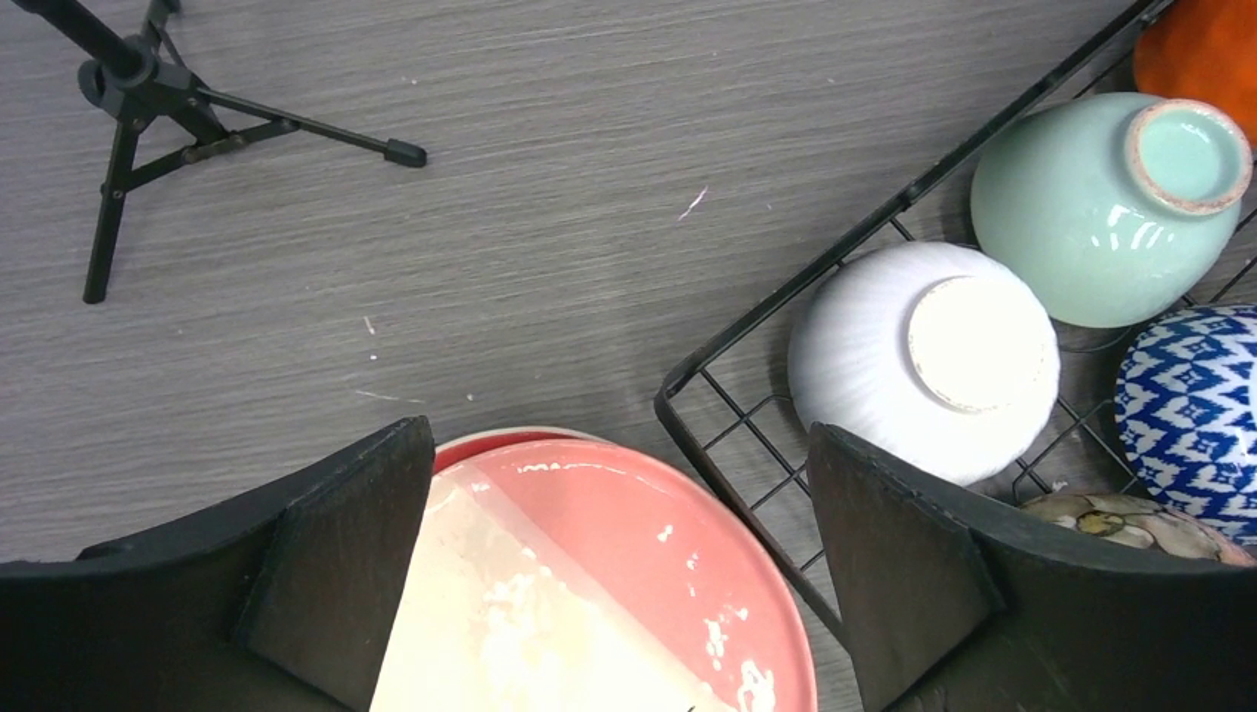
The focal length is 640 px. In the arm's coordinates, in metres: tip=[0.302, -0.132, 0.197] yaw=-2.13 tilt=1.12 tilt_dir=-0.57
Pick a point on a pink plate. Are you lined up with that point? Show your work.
Pink plate: at (635, 525)
Where the gripper would land if lowered vertically: (613, 474)
Offset right in the picture: about 0.009 m
Offset up in the picture: about -0.022 m
Picture right, in the arm's axes = (cos(yaw), sin(yaw)) = (cos(-2.13), sin(-2.13)) = (-0.531, -0.848)
Picture up, in the arm's axes = (-sin(yaw), cos(yaw)) = (0.848, -0.531)
Move = offset right * picture right + offset up * picture up = 0.009 * (-0.531, -0.848) + (-0.022) * (0.848, -0.531) = (-0.023, 0.004) m
Target = tip + move = (0.302, -0.132) + (-0.023, 0.004) = (0.279, -0.128) m
Length of the move = sqrt((-0.023)^2 + 0.004^2) = 0.023 m
Lined up (within 0.02 m)? 0.023 >= 0.02, so no
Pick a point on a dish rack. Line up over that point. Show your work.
Dish rack: at (722, 401)
Where the gripper would land if lowered vertically: (613, 474)
Offset right in the picture: about 0.056 m
Offset up in the picture: about 0.040 m
Picture right, in the arm's axes = (cos(yaw), sin(yaw)) = (cos(-2.13), sin(-2.13)) = (-0.531, -0.848)
Picture up, in the arm's axes = (-sin(yaw), cos(yaw)) = (0.848, -0.531)
Move = offset right * picture right + offset up * picture up = 0.056 * (-0.531, -0.848) + 0.040 * (0.848, -0.531) = (0.004, -0.069) m
Target = tip + move = (0.302, -0.132) + (0.004, -0.069) = (0.306, -0.201) m
Length of the move = sqrt(0.004^2 + (-0.069)^2) = 0.069 m
Already lined up (within 0.02 m)? 0.069 >= 0.02, so no
